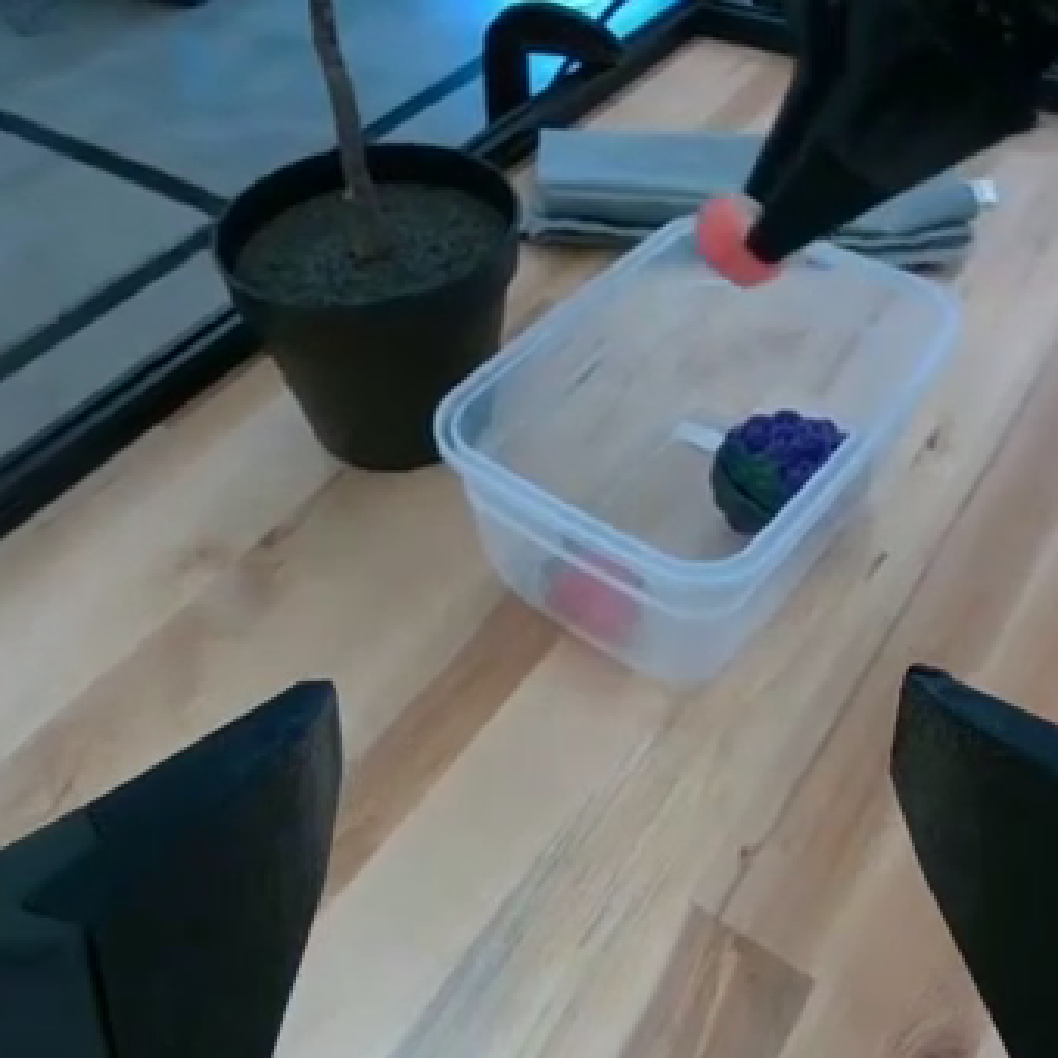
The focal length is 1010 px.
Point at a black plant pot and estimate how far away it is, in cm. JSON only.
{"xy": [371, 359], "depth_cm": 37.6}
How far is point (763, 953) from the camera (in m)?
0.29
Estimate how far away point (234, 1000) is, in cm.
7.9
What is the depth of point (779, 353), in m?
0.48
